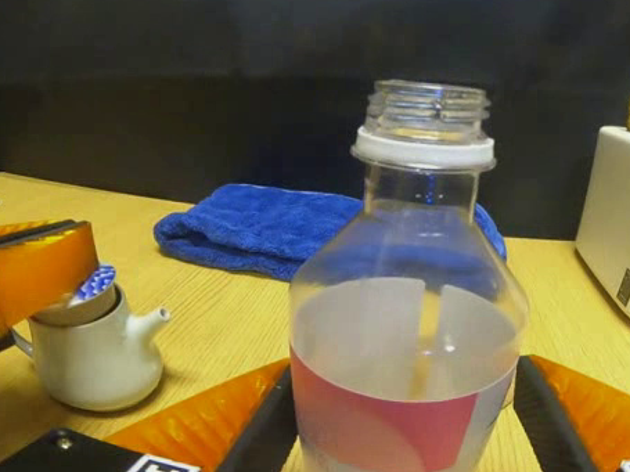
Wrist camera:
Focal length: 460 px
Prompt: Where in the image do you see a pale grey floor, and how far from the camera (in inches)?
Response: Can't see any pale grey floor.

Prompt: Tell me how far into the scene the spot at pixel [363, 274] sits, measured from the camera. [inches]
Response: 3.6 inches.

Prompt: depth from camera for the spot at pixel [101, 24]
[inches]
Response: 18.2 inches.

